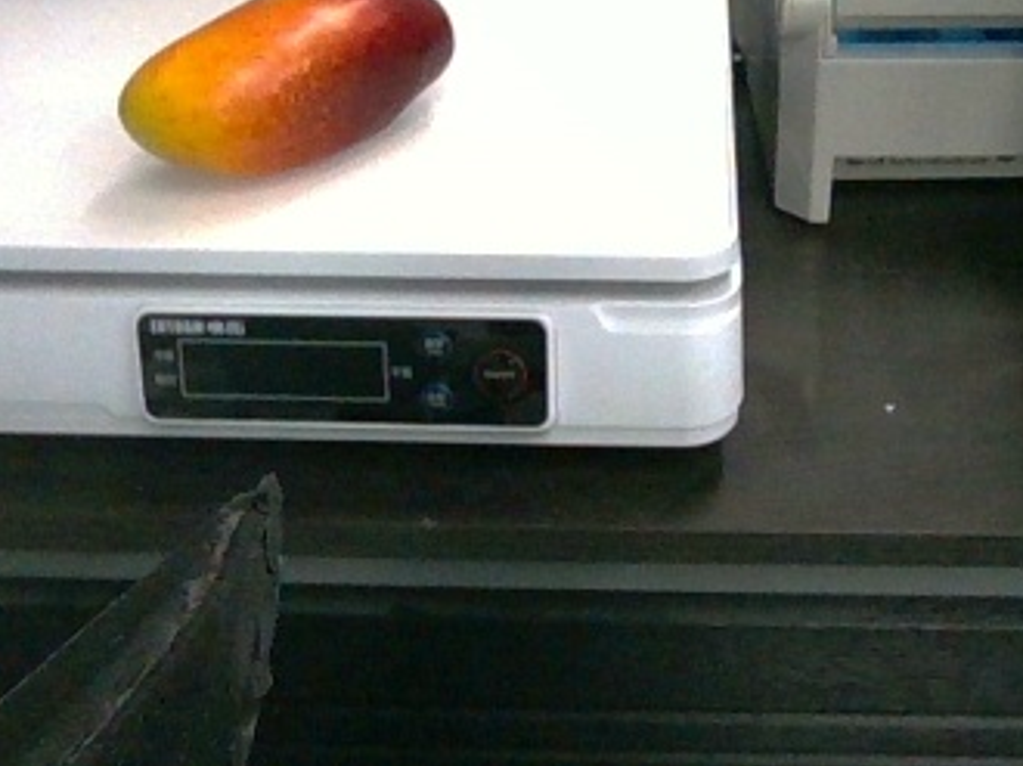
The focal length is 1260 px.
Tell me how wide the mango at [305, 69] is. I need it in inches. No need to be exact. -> Somewhere near 2 inches.
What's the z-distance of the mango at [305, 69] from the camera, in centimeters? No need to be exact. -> Around 41 centimeters.
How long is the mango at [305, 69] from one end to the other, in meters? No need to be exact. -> I'd put the mango at [305, 69] at 0.11 meters.
